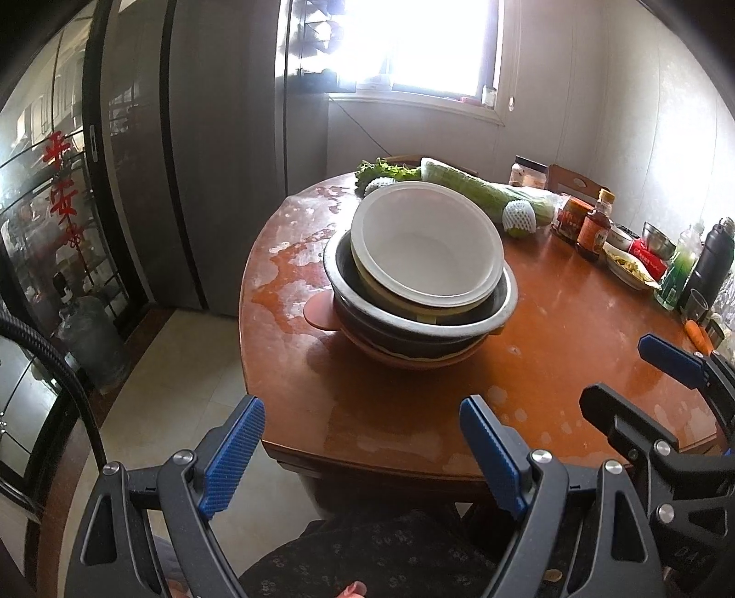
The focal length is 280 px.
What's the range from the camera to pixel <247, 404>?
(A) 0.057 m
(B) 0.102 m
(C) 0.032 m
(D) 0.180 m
B
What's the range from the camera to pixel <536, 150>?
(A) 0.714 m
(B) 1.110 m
B
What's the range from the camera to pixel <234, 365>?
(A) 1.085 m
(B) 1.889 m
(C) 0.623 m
A
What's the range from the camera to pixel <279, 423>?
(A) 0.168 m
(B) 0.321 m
A
